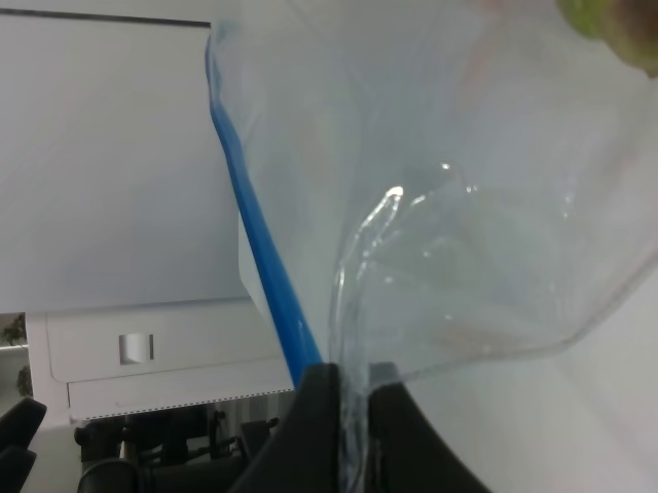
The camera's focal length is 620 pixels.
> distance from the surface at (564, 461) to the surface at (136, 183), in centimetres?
They're about 70.2 centimetres apart.
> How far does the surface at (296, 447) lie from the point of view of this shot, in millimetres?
Around 86 millimetres.
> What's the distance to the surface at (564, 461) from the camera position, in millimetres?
I'd say 262 millimetres.
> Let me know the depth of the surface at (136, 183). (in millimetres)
840 millimetres or so.
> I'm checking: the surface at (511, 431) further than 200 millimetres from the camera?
yes
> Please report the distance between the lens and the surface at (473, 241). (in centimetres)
Roughly 32.0 centimetres from the viewpoint.
